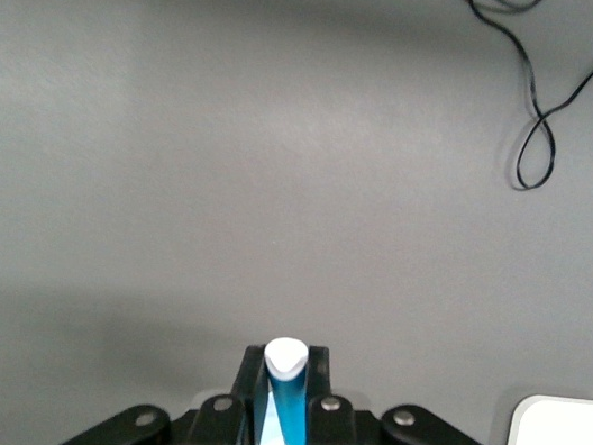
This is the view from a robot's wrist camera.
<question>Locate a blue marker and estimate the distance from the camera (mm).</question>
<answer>(290, 405), 154 mm</answer>
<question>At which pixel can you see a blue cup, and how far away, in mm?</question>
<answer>Not in this picture</answer>
